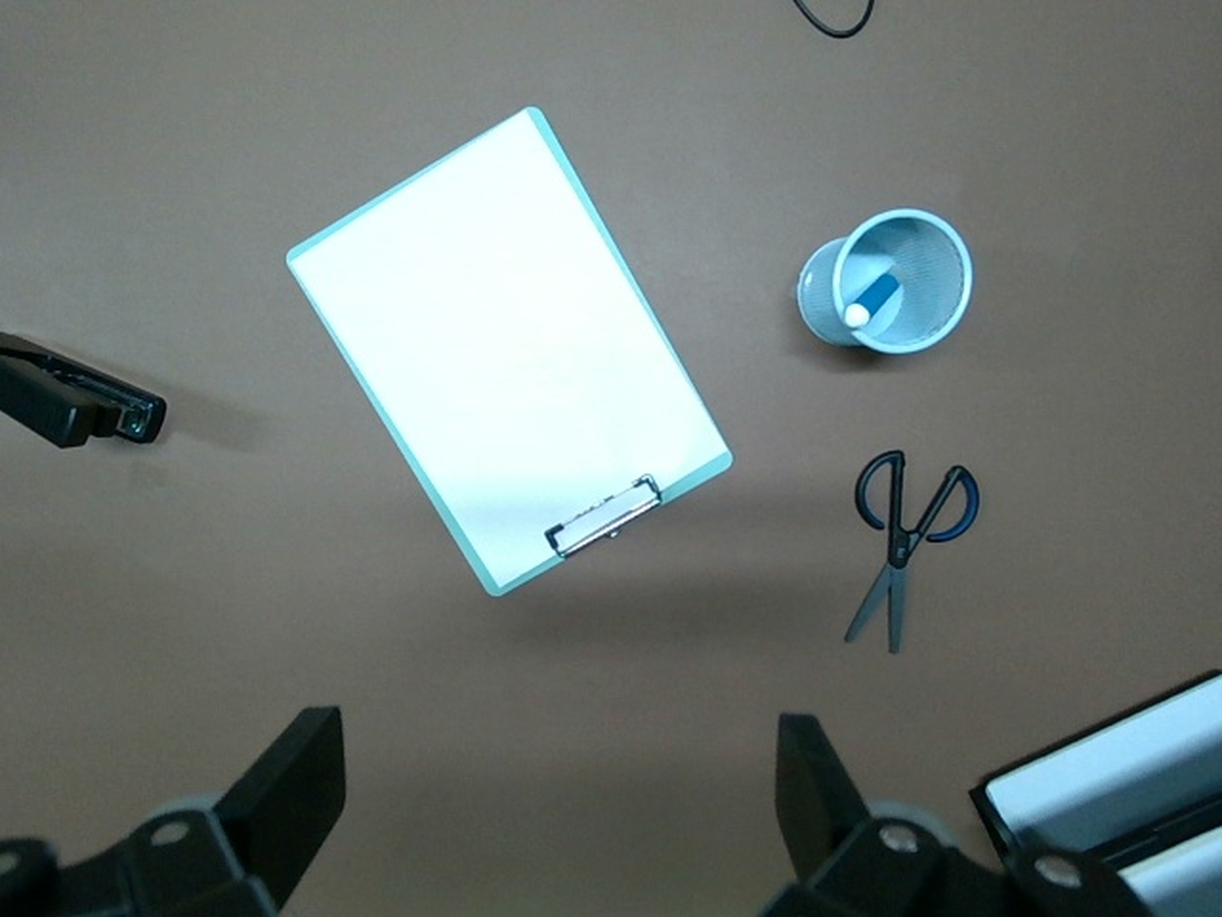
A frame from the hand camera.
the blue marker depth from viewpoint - 49.7 centimetres
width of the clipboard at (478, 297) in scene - 22.0 centimetres
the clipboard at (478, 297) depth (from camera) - 56.0 centimetres
